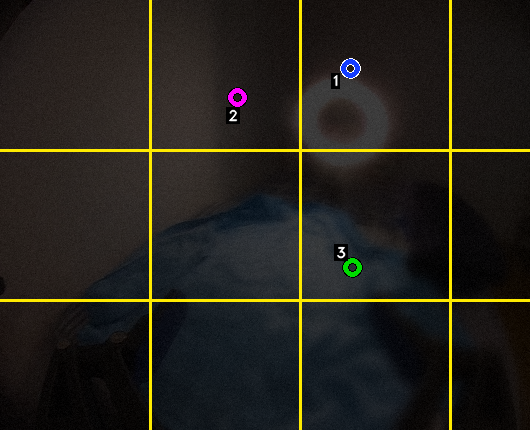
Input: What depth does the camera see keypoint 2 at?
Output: Keypoint 2 sits about 94.8 centimeters away.
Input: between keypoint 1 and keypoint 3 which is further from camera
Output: Keypoint 1 is farther.
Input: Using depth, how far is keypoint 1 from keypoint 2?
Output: 95.2 centimeters or so.
